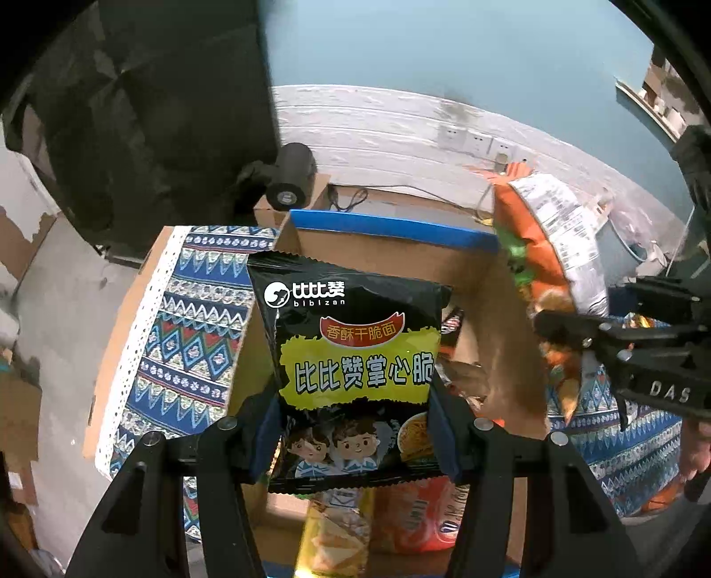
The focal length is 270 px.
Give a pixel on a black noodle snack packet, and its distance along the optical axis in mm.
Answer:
[356,356], 98 mm

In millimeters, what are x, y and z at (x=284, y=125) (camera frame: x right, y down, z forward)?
(-222, -557, 721)

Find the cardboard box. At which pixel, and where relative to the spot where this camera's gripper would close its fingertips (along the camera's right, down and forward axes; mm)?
(391, 231), offset (36, -100, 123)

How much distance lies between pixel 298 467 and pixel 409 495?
0.12 metres

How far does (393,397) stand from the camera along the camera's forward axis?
98mm

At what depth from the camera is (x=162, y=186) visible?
387mm

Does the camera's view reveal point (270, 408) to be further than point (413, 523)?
No

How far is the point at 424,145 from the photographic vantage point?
0.73 m

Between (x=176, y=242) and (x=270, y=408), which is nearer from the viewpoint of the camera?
(x=270, y=408)

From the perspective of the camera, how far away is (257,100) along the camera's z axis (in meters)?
0.55

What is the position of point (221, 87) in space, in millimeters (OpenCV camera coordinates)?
(-287, -460, 404)

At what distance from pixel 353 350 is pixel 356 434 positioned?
0.03 metres

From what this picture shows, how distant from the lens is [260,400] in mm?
88

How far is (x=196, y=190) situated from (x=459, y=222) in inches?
32.73

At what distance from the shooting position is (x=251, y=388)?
7.65 inches

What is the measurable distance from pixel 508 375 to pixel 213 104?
679 millimetres

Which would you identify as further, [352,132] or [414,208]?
[414,208]

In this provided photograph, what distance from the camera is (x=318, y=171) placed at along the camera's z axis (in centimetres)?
87.6

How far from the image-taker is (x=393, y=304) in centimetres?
10.3
